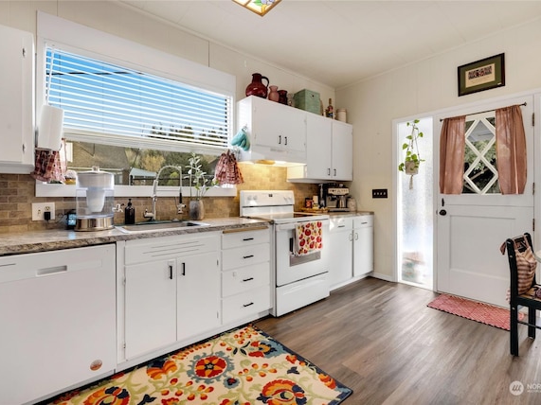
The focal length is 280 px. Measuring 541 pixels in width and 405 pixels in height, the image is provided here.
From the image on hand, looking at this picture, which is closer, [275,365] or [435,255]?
[275,365]

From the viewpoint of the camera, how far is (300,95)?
3.47 m

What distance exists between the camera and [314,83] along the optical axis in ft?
13.0

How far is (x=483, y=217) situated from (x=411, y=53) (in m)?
2.00

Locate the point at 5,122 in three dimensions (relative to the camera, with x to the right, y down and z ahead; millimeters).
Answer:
(-1595, -482, 1713)

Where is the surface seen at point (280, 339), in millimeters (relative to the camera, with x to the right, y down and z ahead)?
(87, 1111, 2258)

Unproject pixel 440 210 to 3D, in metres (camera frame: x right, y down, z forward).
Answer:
(1.98, 0.09, 3.20)

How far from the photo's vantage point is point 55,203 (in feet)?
6.93

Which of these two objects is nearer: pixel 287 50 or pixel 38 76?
pixel 38 76

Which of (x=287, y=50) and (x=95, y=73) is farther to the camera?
(x=287, y=50)

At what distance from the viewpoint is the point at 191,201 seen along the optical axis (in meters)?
2.75

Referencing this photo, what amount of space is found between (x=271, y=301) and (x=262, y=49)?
270 centimetres

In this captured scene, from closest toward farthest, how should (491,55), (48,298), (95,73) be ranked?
(48,298)
(95,73)
(491,55)

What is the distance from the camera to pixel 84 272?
167 centimetres

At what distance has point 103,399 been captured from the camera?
5.36 feet

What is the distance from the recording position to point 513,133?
267cm

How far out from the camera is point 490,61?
2810 millimetres

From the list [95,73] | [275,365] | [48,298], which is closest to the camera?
[48,298]

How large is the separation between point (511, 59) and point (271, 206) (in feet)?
9.40

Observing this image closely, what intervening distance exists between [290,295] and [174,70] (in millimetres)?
2445

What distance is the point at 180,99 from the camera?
2.79 meters

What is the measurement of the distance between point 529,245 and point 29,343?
3.35 meters

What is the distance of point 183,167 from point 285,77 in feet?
6.05
